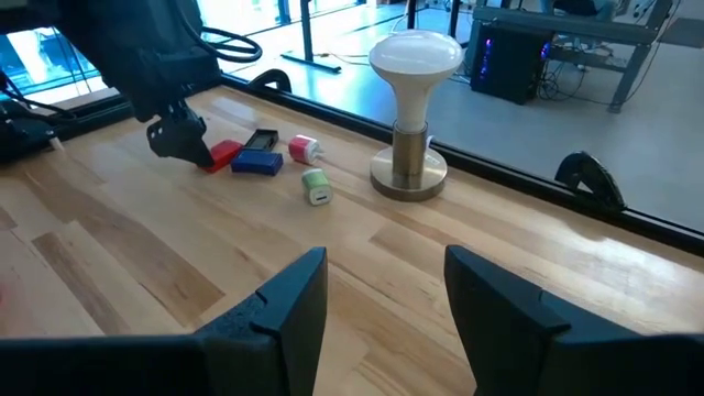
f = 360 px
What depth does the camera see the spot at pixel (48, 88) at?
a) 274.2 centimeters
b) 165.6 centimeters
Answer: a
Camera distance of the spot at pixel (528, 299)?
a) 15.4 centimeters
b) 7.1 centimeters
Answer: b
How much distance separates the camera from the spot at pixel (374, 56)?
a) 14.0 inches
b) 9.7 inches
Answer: a
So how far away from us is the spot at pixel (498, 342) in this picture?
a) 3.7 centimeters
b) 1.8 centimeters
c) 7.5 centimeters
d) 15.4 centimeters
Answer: c
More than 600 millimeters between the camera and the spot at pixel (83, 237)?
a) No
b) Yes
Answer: a
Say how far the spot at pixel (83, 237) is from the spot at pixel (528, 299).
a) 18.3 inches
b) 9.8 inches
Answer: a
